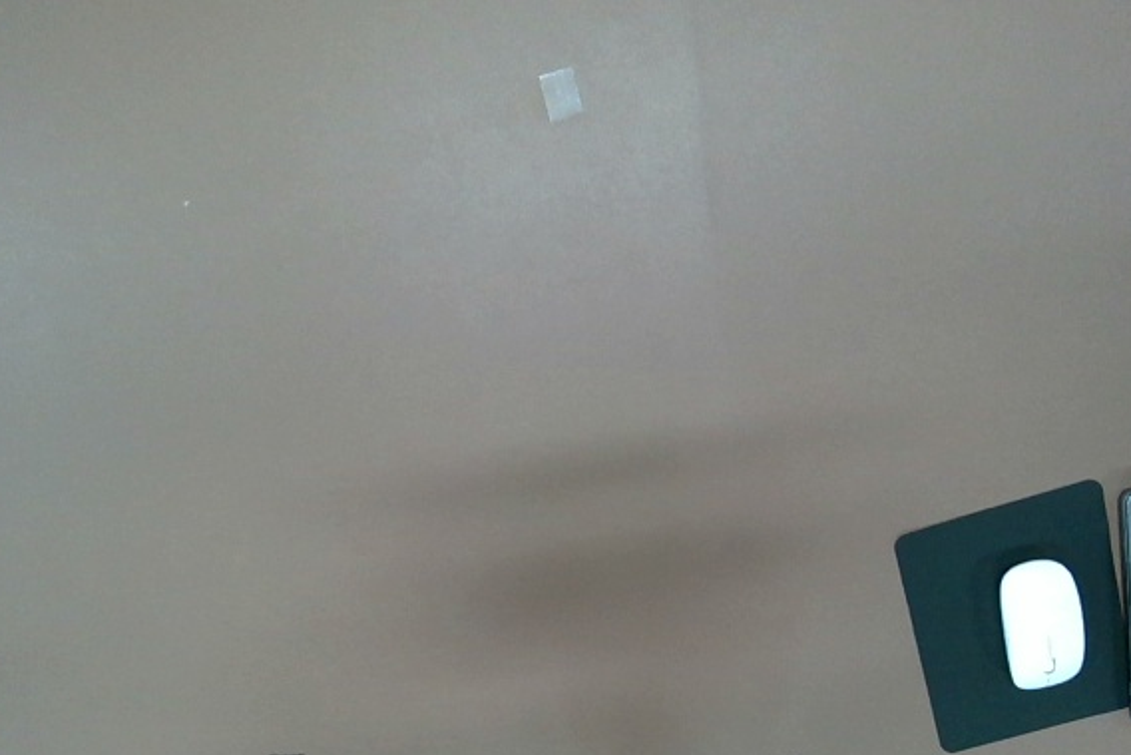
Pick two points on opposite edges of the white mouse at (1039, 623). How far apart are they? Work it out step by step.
Real size ≈ 5.9 cm
Edge pixels: (1005, 628), (1082, 618)
Apparent size = √((1082 − 1005)² + (628 − 618)²) = 78 px
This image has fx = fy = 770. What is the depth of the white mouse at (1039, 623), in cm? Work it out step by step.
Distance = focal length × real size ÷ apparent size = 770 × 5.9 ÷ 78 = 58.2 cm
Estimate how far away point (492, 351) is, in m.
0.573
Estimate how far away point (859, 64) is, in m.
0.515
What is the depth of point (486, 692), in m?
0.647
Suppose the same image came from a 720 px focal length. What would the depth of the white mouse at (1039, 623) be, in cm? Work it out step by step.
Distance = focal length × real size ÷ apparent size = 720 × 5.9 ÷ 78 = 54.5 cm
